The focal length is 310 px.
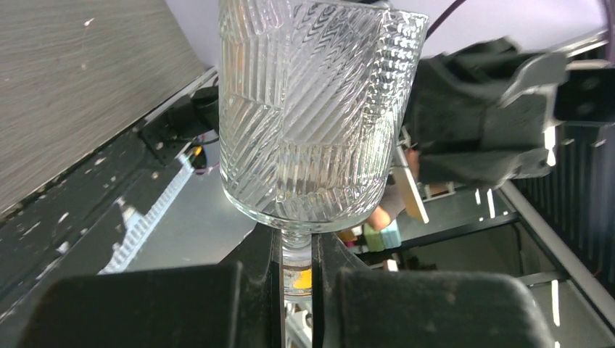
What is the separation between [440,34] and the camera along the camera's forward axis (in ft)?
2.481

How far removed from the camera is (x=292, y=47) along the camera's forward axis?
8.0cm

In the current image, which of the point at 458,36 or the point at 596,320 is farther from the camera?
the point at 596,320

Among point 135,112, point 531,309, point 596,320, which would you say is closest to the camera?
point 531,309

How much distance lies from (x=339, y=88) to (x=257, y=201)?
4.5cm

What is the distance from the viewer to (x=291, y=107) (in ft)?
0.286

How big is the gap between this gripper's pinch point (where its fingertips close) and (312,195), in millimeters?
52

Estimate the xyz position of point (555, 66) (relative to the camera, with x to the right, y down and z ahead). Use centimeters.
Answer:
(16.9, -7.4, 21.1)

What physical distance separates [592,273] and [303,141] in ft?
14.889

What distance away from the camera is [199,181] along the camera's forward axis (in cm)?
60.8

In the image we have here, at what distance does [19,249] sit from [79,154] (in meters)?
0.132

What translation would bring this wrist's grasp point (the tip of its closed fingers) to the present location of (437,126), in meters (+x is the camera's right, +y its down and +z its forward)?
(0.099, -0.054, 0.080)

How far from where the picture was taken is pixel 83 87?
1.392 ft

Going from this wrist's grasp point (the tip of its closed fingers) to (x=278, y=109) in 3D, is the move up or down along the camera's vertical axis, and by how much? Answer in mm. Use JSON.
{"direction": "up", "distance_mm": 37}

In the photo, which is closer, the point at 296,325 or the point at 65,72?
the point at 65,72

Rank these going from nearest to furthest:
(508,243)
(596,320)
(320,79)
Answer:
(320,79) → (596,320) → (508,243)

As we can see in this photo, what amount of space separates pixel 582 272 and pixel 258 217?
178.21 inches

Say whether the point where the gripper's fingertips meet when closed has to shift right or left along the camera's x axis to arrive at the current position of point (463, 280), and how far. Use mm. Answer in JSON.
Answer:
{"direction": "right", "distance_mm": 20}

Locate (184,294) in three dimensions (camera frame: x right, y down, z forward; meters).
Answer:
(-0.013, 0.013, 0.033)

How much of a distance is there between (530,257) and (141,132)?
185.91 inches

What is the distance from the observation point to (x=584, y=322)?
3.368m

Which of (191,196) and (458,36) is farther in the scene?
(458,36)

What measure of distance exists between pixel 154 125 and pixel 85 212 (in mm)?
196

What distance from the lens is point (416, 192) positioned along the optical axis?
3.333ft

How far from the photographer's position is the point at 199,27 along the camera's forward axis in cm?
76.4

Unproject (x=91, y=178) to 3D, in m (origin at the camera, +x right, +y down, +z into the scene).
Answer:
(-0.273, 0.005, 0.393)

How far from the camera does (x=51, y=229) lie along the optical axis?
1.082 ft
